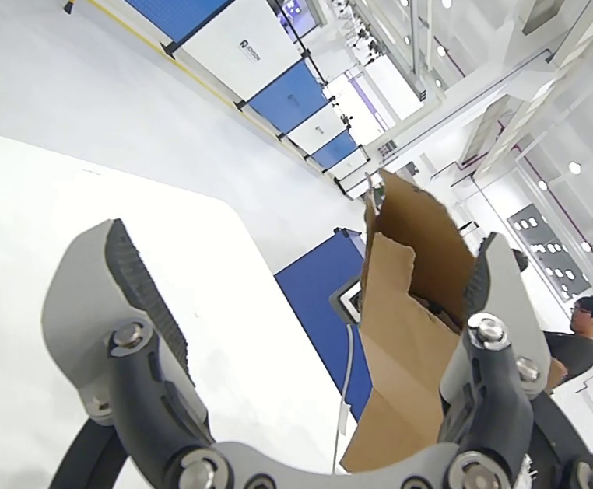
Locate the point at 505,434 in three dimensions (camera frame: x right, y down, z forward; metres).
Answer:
(0.038, 0.035, 0.064)

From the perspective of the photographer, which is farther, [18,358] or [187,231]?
[187,231]

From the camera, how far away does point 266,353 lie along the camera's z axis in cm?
59.6

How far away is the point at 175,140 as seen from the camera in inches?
100.04

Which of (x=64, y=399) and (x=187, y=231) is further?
(x=187, y=231)

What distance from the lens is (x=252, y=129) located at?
4.615 m

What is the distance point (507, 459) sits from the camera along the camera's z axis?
0.200 feet

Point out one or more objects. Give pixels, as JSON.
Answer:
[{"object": "carton", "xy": [403, 313]}]

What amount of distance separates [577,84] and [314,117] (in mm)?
3586

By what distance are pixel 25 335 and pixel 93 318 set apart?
0.946 feet

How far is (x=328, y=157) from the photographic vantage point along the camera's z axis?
21.533 ft

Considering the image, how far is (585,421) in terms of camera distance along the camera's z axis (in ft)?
18.635

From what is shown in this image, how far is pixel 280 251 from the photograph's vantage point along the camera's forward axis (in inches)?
118.73

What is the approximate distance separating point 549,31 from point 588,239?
12.165ft

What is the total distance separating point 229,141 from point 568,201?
5.856 metres

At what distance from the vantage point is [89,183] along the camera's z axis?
47.5cm

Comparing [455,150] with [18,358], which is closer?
[18,358]

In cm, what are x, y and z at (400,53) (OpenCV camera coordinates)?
(177.2, -329.5, 612.1)
